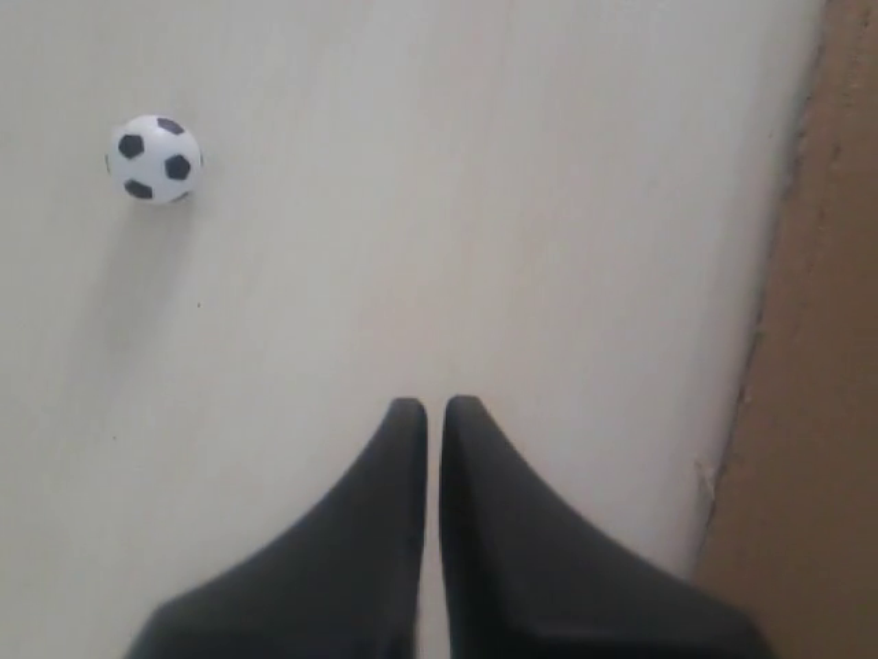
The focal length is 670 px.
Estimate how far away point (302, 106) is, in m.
0.285
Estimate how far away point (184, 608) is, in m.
0.055
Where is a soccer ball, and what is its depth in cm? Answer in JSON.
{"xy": [154, 158], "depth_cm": 25.4}
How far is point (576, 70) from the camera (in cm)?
27.1
